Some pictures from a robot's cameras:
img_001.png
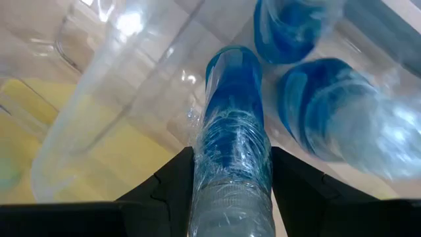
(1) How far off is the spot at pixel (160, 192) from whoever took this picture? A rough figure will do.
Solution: It's 6 centimeters away.
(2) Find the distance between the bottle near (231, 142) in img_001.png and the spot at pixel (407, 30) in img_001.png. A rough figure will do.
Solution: Around 22 centimeters.
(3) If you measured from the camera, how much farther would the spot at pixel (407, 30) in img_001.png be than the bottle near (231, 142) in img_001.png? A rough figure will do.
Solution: Estimated 11 centimeters.
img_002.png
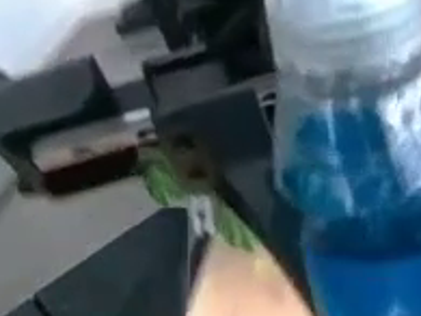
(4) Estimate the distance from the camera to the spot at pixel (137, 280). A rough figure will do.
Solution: Somewhere near 8 centimeters.
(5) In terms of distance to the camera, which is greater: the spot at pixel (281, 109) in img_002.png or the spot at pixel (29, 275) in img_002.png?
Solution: I'd go with the spot at pixel (29, 275) in img_002.png.
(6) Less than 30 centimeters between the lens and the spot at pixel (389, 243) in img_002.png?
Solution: Yes
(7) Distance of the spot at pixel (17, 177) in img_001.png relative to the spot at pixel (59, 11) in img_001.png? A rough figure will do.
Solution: Around 23 centimeters.
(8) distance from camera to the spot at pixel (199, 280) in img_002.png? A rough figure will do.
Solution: It's about 65 centimeters away.
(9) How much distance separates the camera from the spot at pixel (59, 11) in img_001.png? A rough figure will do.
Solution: Its depth is about 25 centimeters.
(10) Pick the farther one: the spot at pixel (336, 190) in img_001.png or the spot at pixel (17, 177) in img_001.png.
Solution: The spot at pixel (17, 177) in img_001.png, I'd say.
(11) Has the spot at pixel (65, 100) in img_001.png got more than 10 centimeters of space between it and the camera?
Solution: Yes
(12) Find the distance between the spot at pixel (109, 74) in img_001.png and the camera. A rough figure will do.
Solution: Approximately 26 centimeters.
